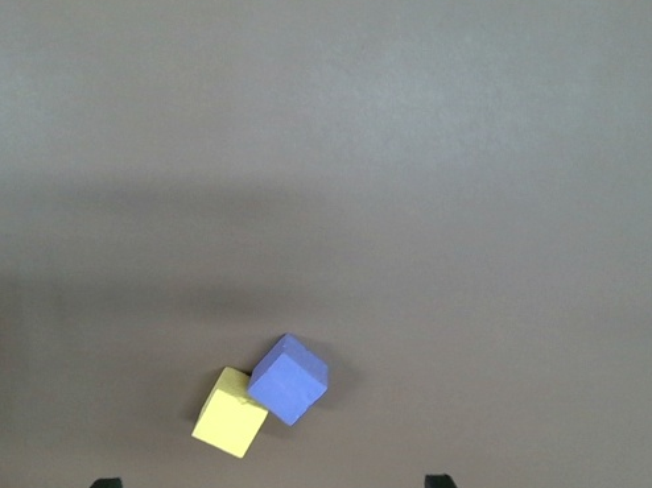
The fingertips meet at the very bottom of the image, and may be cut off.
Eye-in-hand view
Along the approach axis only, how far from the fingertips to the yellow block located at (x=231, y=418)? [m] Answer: 0.353
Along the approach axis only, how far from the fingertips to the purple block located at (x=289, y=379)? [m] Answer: 0.342
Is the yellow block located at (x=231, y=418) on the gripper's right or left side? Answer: left
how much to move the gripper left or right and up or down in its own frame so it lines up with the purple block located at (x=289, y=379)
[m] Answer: left by 0.006 and down by 0.060
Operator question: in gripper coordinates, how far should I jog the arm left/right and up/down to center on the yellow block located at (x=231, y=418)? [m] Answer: left by 0.066 and down by 0.105
